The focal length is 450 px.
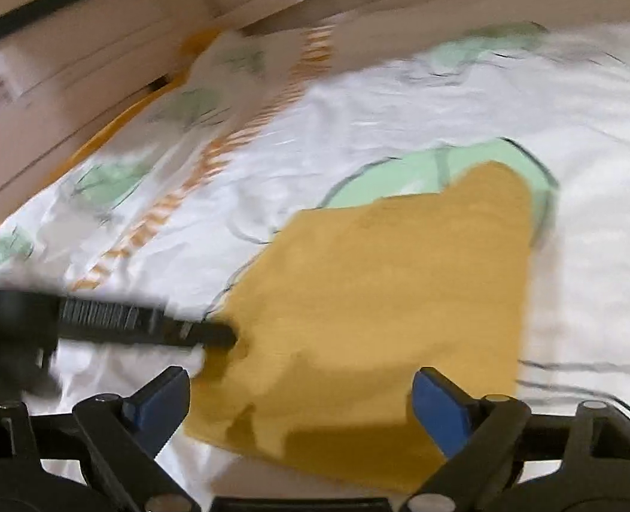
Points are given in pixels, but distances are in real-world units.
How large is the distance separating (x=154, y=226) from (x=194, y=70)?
57.8cm

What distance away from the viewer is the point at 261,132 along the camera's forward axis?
70.4 centimetres

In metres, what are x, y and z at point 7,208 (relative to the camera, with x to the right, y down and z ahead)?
(-0.682, -0.112, 0.817)

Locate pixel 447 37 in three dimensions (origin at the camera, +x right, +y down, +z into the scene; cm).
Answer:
(25.7, -42.2, 76.1)

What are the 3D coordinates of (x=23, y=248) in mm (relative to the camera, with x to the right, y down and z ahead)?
(-456, -16, 591)

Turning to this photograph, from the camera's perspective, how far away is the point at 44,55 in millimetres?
875

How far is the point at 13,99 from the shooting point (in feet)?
2.766

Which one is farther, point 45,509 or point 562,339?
point 562,339

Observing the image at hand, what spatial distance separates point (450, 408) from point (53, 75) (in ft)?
3.784

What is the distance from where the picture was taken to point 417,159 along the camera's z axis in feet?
1.299

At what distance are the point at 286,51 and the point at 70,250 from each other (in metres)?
0.702

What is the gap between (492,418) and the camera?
83mm

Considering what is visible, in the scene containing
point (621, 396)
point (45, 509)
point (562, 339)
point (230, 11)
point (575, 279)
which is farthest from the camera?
point (230, 11)

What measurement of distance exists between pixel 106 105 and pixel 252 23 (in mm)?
490

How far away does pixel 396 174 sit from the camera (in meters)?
0.400

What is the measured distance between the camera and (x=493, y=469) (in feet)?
0.210

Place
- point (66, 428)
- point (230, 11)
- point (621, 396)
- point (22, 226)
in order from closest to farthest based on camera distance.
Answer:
point (66, 428) < point (621, 396) < point (22, 226) < point (230, 11)

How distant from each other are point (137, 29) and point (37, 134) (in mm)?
427

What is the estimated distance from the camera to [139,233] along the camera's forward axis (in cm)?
57.5

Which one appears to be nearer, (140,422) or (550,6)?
(140,422)

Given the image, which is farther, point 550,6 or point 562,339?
point 550,6

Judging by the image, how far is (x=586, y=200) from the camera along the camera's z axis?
0.849 feet

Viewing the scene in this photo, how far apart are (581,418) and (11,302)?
0.604ft
